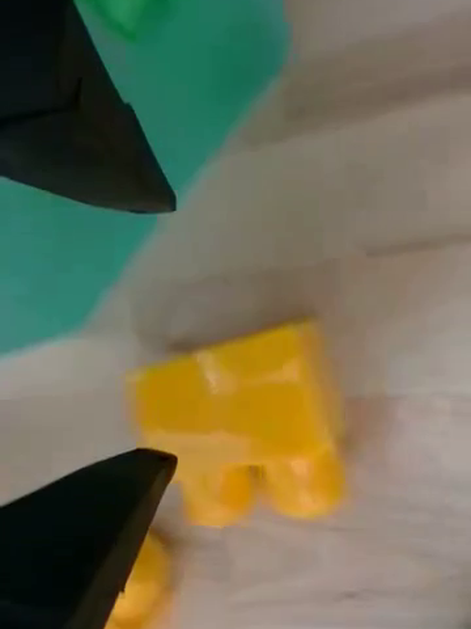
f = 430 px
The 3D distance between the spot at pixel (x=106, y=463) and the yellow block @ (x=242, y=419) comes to 5.4 cm.
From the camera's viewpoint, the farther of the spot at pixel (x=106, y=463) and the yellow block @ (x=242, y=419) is the yellow block @ (x=242, y=419).
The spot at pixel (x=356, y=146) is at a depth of 15.1 cm.
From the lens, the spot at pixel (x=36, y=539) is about 7.6 cm away.
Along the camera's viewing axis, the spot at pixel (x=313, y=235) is 16.0 cm out.
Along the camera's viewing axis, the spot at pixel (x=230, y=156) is 17.1 cm out.
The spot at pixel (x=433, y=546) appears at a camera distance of 14.9 cm.
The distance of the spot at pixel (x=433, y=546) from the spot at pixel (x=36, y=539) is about 13.4 cm.
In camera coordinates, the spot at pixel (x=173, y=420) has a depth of 16.1 cm.
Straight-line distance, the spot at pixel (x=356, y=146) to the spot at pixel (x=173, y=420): 12.2 cm.
